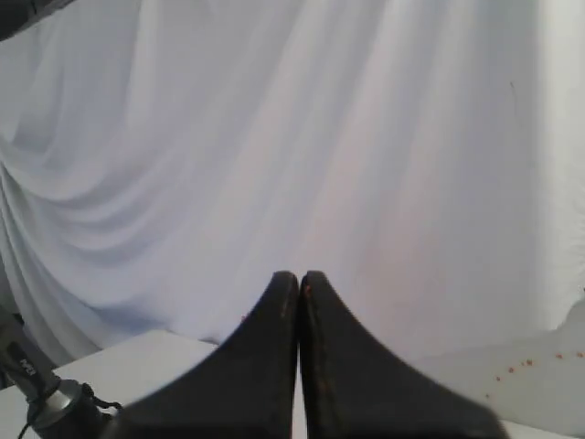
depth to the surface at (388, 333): 73.6 centimetres
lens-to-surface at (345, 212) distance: 73.6 centimetres
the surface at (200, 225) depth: 98.7 centimetres
